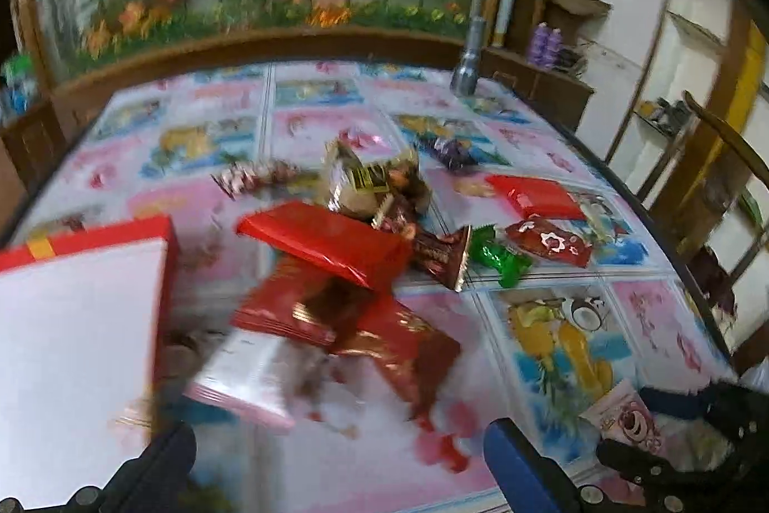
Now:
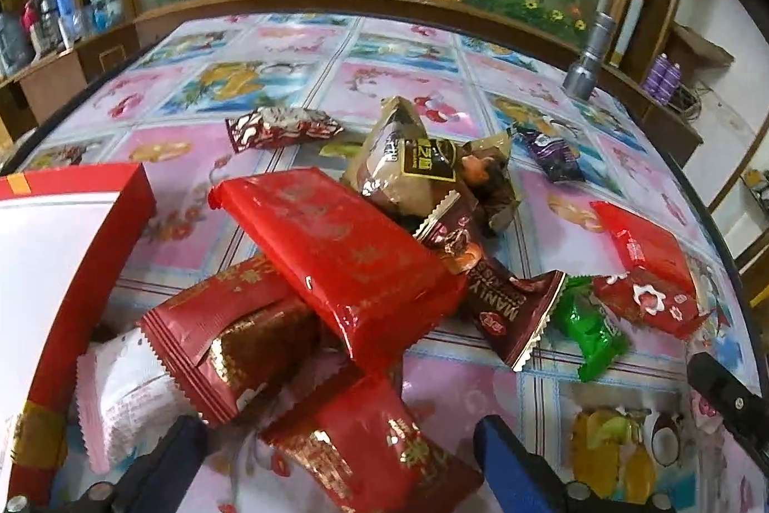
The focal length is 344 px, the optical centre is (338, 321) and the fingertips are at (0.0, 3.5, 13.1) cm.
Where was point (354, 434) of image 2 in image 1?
[384, 325]
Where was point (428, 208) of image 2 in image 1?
[376, 209]
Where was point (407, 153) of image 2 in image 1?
[355, 177]
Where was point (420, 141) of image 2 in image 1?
[360, 167]
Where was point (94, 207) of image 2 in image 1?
[137, 253]
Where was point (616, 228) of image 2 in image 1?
[508, 190]
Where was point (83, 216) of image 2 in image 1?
[131, 261]
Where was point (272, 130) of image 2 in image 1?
[253, 179]
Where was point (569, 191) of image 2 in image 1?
[467, 174]
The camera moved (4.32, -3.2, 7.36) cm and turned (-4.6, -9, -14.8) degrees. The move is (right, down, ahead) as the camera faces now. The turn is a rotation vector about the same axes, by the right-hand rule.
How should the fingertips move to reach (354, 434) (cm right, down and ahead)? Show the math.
Match in image 1: (384, 325)
Lens distortion: small
Corrected for the turn = (384, 325) rotated by (4.6, 9, 14.8) degrees = (441, 316)
Shift in y = 316 - 434 = -118 px
Pixels from centre = 316 - 321 = -5 px
Depth = (focal length * move down - pixels from centre * move ahead) / shift = (344 * (-3.2) - (-5) * 7.36) / (-118) = (-1100.8 - (-36.8)) / (-118) = -1064 / (-118) = 9.0 cm
Right of the camera ~ 0.4 cm
Down from the camera ~ 3.1 cm
From the fingertips = (right, down, depth) - fingertips = (0.4, 3.1, 9.0) - (0.0, 3.5, 13.1) = (0.4, -0.4, -4.1) cm
Between the fingers? maybe
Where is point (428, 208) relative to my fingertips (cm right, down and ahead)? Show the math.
Match in image 1: (376, 209)
Lens distortion: small
Corrected for the turn = (376, 209) rotated by (4.6, 9, 14.8) degrees = (467, 195)
Shift in x = 467 - 428 = 39 px
Pixels from centre = 467 - 338 = 129 px
Depth = (focal length * move right - pixels from centre * move ahead) / shift = (344 * 4.32 - 129 * 7.36) / 39 = (1486.08 - 949.44) / 39 = 536.64 / 39 = 13.8 cm
Right of the camera ~ 3.9 cm
Down from the camera ~ -4.9 cm
From the fingertips = (right, down, depth) - fingertips = (3.9, -4.9, 13.8) - (0.0, 3.5, 13.1) = (3.9, -8.4, 0.7) cm
Between the fingers? no
